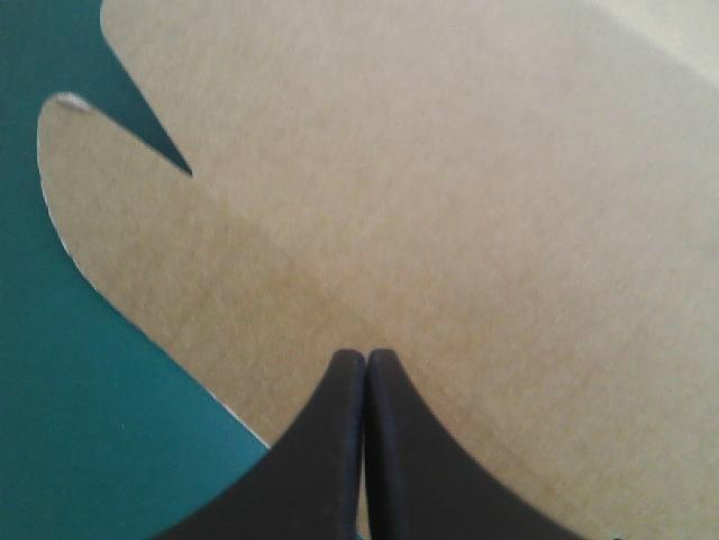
### Compare the depth of the spot at pixel (366,376) and the spot at pixel (272,475). Which is farther?
the spot at pixel (366,376)

### What's farther from the viewpoint: the spot at pixel (247,521) or the spot at pixel (347,372)?
the spot at pixel (347,372)

### Report the depth value at the spot at pixel (328,401).
9.4 centimetres

### What's the camera's distance to the spot at pixel (357,420)?
9.2 centimetres

### What distance separates the spot at pixel (317,412) from the camera?
9.1 centimetres

